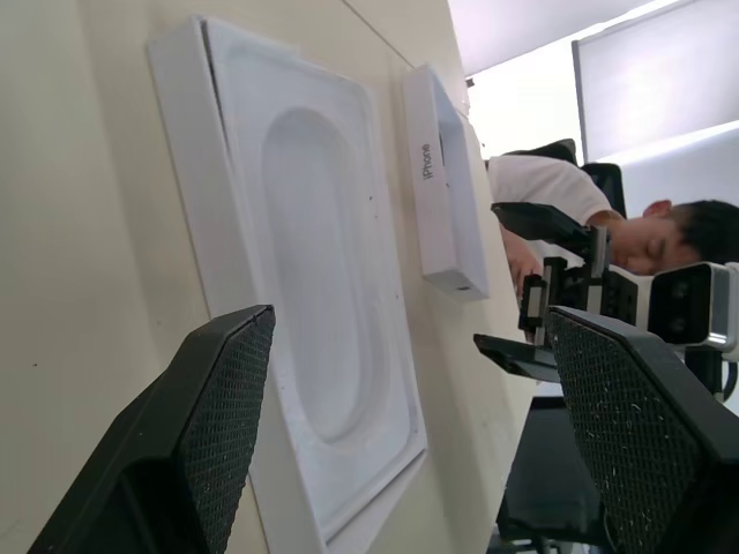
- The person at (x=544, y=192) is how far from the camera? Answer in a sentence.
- That's 98.3 centimeters.
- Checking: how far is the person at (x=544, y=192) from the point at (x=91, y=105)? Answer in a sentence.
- I get 97.7 centimeters.
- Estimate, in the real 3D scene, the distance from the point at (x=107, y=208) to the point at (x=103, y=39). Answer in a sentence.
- I get 5.4 centimeters.
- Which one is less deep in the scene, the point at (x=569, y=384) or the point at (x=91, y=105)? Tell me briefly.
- Looks like the point at (x=569, y=384).
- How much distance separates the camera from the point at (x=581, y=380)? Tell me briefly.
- About 8.7 centimeters.
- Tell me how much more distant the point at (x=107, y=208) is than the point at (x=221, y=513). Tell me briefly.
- Estimated 6.2 centimeters.
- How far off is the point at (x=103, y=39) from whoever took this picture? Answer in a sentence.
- I'd estimate 13.8 centimeters.
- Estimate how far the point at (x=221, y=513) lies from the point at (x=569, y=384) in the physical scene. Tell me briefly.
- About 7.0 centimeters, straight-line.
